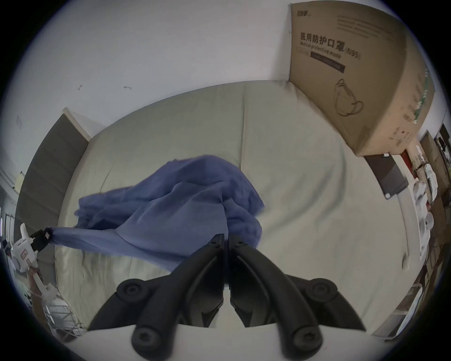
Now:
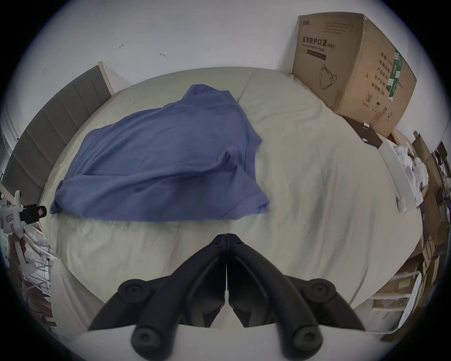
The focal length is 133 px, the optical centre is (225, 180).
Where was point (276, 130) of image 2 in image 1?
[291, 255]
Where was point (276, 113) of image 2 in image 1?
[291, 211]
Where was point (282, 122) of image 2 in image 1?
[299, 232]
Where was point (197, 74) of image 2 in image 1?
[172, 110]
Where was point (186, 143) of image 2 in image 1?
hidden
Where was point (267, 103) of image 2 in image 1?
[277, 187]
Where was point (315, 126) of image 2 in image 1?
[339, 215]
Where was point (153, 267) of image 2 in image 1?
out of view
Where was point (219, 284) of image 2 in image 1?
on the gripper
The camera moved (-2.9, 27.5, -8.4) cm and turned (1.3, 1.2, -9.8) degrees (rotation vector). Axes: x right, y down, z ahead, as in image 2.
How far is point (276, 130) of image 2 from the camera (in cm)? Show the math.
In image 1: (291, 255)
Lens distortion: too large to triangulate
Depth: about 28.3 cm
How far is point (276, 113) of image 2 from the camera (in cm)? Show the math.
In image 1: (291, 211)
Lens distortion: too large to triangulate
Depth: about 32.5 cm
